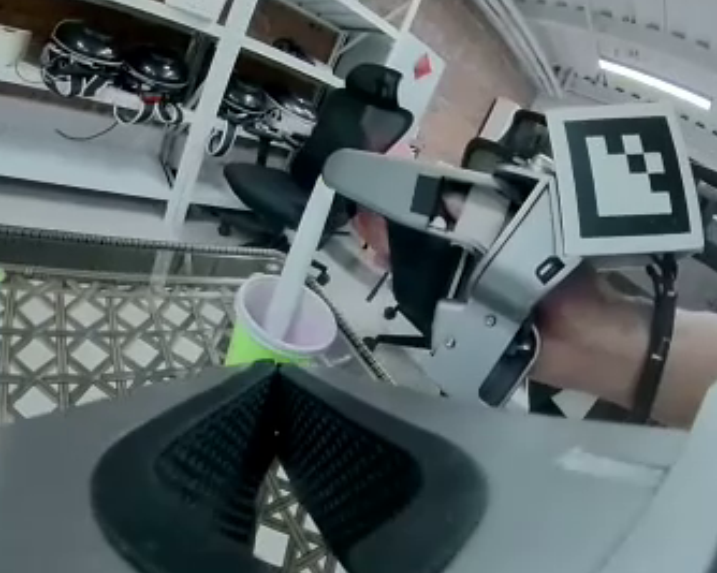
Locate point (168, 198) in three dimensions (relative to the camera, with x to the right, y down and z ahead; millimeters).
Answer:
(-949, -420, 1402)

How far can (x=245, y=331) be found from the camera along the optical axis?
206 mm

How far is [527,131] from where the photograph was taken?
991mm

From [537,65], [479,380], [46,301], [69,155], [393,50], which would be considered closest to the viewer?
[479,380]

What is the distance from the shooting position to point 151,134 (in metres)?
1.58

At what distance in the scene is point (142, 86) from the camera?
3.314 ft

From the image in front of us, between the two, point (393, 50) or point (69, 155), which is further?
point (393, 50)

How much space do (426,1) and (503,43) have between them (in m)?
1.56

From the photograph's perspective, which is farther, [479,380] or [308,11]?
[308,11]

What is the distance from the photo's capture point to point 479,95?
3.52 metres

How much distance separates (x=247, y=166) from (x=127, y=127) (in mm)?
909

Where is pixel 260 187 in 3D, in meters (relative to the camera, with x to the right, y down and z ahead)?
(-0.406, -0.414, 1.285)

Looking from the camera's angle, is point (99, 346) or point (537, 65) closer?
point (99, 346)

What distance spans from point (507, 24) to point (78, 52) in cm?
385.1

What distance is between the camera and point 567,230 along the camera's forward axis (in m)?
0.13

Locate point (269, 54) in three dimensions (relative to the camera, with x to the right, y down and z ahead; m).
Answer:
(-0.380, -1.101, 1.249)

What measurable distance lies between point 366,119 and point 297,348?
151.6 cm

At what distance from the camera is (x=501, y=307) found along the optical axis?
15.7 centimetres

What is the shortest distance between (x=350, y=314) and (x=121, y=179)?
1.37 meters

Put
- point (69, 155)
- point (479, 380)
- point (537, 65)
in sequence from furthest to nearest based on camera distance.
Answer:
1. point (537, 65)
2. point (69, 155)
3. point (479, 380)

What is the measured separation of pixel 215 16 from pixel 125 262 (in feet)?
4.30

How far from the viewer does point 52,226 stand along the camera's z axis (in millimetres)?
974

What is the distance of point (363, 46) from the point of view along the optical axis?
1824mm
